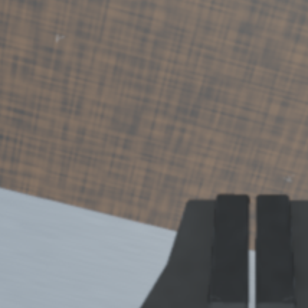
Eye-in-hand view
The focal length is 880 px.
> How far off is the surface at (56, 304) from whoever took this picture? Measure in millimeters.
1310 mm.
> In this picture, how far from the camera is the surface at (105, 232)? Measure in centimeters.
123.5 cm.
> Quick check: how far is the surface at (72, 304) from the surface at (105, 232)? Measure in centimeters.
14.3 cm.
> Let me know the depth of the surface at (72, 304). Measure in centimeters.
130.7 cm.
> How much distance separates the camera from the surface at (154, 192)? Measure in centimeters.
40.0 cm.
